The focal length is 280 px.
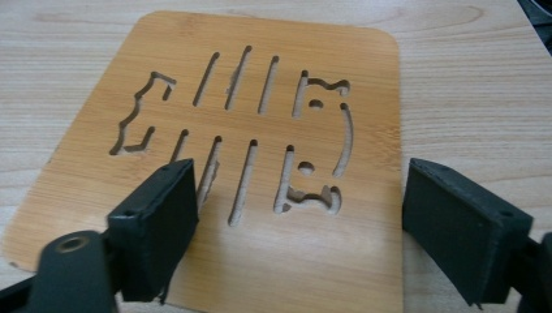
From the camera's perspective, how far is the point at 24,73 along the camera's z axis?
0.14 metres

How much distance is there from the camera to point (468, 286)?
6.4 centimetres

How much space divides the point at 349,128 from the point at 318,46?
4.9cm

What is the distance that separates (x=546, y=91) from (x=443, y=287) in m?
0.10

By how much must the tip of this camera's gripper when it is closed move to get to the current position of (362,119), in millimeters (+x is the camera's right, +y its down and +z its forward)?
(29, -22, 9)

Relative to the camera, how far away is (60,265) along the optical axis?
5.2cm

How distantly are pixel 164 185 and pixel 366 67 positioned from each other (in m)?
0.11

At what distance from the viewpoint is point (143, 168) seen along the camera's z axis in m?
0.10

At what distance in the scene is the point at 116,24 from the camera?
162 mm

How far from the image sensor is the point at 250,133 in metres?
0.12

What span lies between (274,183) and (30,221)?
0.08 metres

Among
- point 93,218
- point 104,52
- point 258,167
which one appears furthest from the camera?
point 104,52

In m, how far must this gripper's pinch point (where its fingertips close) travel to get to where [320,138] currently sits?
0.02

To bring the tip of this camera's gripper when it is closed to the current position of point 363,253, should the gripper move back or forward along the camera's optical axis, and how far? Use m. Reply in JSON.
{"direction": "back", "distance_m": 0.018}

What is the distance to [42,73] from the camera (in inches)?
5.71

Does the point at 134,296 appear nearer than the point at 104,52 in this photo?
Yes

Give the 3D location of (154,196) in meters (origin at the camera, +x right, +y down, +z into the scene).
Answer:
(-0.028, 0.009, 0.066)

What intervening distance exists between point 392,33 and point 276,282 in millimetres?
134

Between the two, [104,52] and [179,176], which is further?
[104,52]

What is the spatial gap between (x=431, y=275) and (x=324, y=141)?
0.06 m

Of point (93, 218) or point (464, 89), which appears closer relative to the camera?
point (93, 218)

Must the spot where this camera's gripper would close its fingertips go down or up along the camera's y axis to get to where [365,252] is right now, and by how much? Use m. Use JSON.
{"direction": "down", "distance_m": 0.025}

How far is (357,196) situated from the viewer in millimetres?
104

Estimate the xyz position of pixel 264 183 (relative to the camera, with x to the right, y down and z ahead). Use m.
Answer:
(-0.004, 0.010, 0.109)

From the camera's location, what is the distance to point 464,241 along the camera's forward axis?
64 millimetres

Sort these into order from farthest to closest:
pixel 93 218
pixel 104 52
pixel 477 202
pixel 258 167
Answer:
1. pixel 104 52
2. pixel 258 167
3. pixel 93 218
4. pixel 477 202

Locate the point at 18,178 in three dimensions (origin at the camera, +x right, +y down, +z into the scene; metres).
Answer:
(-0.106, 0.009, 0.116)
